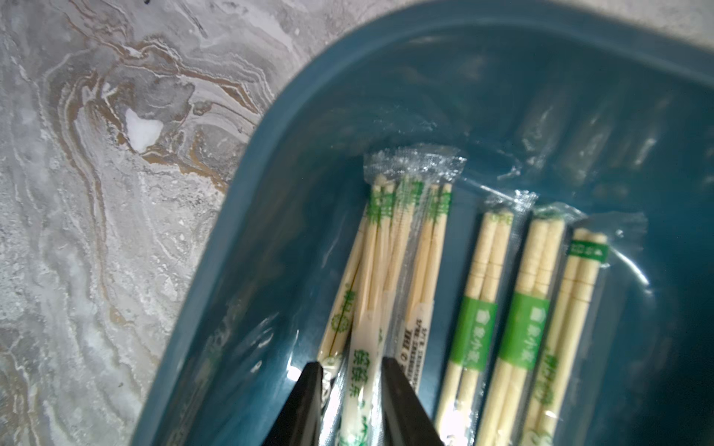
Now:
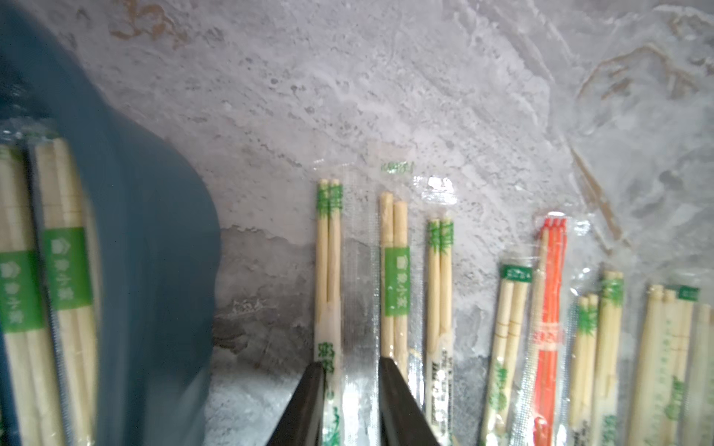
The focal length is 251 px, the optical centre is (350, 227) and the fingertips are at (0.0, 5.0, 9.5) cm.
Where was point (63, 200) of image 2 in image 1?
[542, 273]
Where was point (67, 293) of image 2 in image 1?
[529, 356]
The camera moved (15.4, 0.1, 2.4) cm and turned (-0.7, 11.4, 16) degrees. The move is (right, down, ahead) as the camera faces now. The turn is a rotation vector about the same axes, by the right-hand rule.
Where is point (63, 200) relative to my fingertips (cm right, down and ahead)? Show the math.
Match in image 1: (542, 273)
Lens distortion: small
Corrected for the turn = (542, 273) rotated by (0.7, -11.4, -16) degrees = (477, 223)
Parallax in x = 477 - 63 = 414 px
Pixels from centre = 477 - 350 = 127 px
Depth = (focal length * move right - pixels from centre * move ahead) / parallax = (251 * 15.4 - 127 * 2.4) / 414 = (3865.4 - 304.8) / 414 = 3560.6 / 414 = 8.6 cm
Right of the camera = (x - centre x) * depth / focal length = (63 - 350) * 8.6 / 251 = -9.8 cm
Down from the camera = (y - centre y) * depth / focal length = (200 - 227) * 8.6 / 251 = -0.9 cm
From the fingertips = (right, down, depth) - fingertips = (-9.8, -0.9, 8.6) - (0.0, 5.0, 9.5) = (-9.8, -5.9, -0.9) cm
Between the fingers? no
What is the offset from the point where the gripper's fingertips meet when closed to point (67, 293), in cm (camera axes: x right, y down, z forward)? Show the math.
Match in image 1: (529, 356)
Lens distortion: small
Corrected for the turn = (529, 356) rotated by (0.7, -11.4, -16) degrees = (486, 296)
Parallax in x = 486 - 67 = 419 px
Pixels from centre = 486 - 350 = 136 px
Depth = (focal length * move right - pixels from centre * move ahead) / parallax = (251 * 15.4 - 136 * 2.4) / 419 = (3865.4 - 326.4) / 419 = 3539 / 419 = 8.4 cm
Right of the camera = (x - centre x) * depth / focal length = (67 - 350) * 8.4 / 251 = -9.5 cm
Down from the camera = (y - centre y) * depth / focal length = (293 - 227) * 8.4 / 251 = 2.2 cm
From the fingertips = (right, down, depth) - fingertips = (-9.5, 2.2, 8.4) - (0.0, 5.0, 9.5) = (-9.5, -2.8, -1.1) cm
Between the fingers? no
